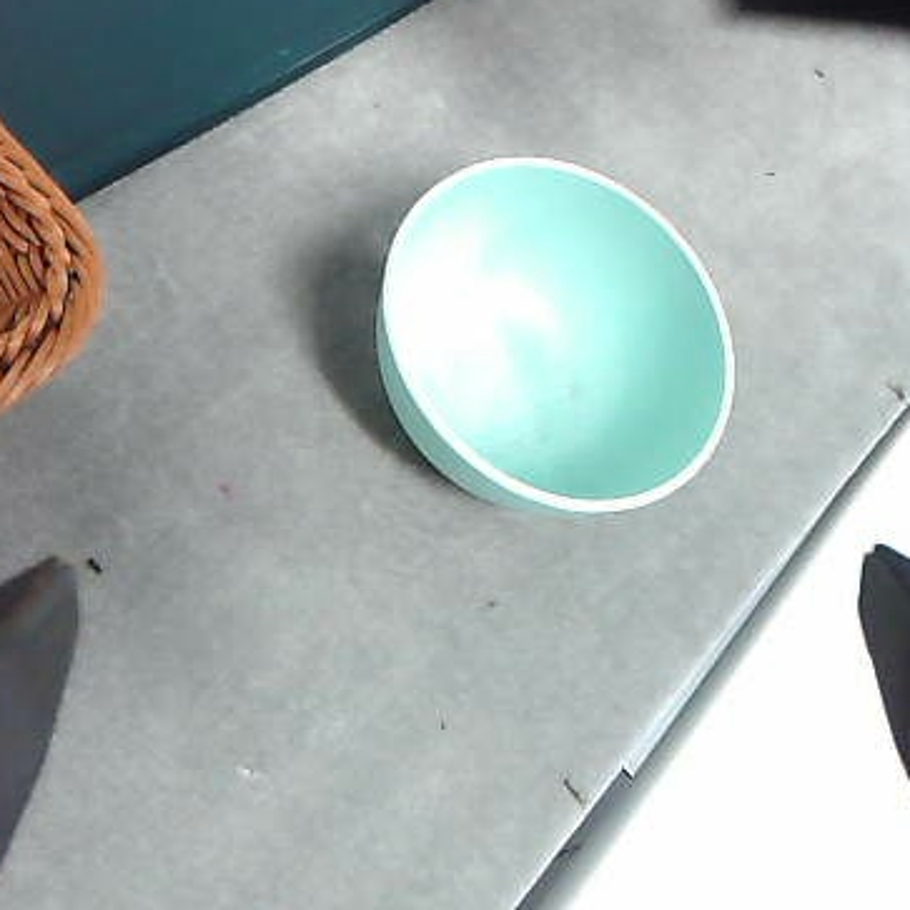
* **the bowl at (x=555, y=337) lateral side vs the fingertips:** right
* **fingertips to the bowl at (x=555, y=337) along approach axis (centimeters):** 28.6
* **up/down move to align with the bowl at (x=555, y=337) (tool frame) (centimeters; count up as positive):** -8.6
